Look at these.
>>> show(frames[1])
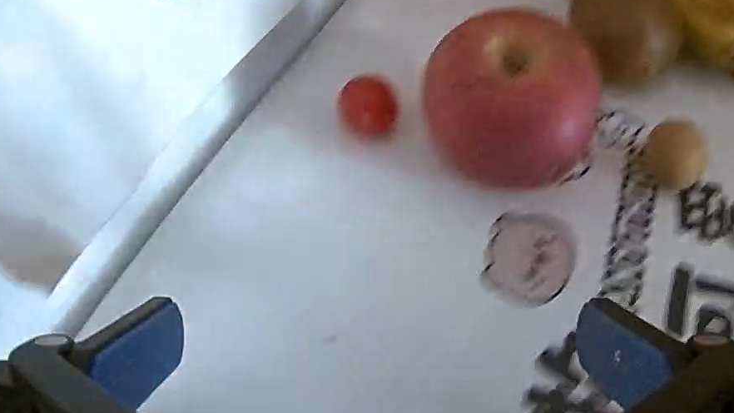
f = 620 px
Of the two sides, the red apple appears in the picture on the right.
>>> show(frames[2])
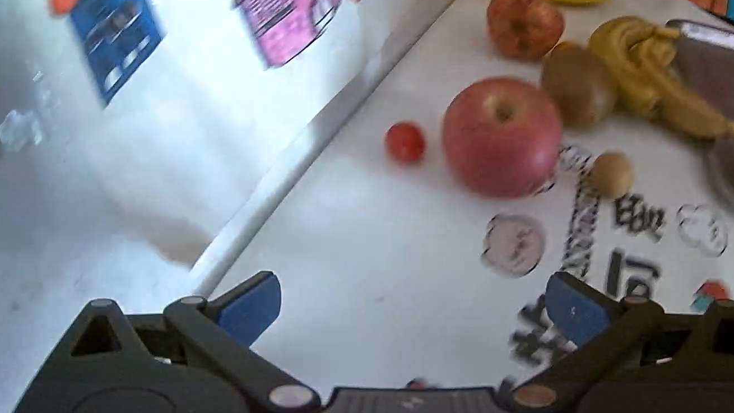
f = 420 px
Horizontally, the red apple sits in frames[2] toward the right.
